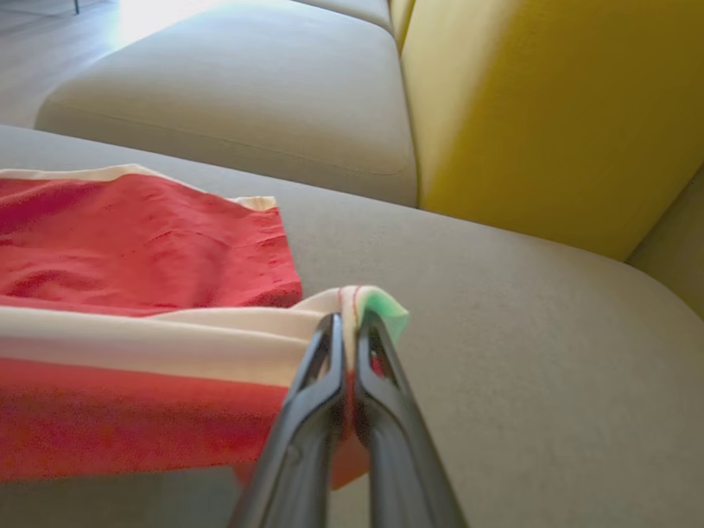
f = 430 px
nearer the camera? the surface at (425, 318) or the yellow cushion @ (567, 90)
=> the surface at (425, 318)
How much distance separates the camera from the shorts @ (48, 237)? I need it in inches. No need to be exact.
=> 11 inches
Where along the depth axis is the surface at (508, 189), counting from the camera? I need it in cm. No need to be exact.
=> 59 centimetres
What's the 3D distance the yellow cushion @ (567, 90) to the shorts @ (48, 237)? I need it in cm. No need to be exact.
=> 55 centimetres
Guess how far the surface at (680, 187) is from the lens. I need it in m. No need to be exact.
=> 0.55 metres
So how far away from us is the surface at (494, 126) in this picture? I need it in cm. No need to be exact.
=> 56 centimetres
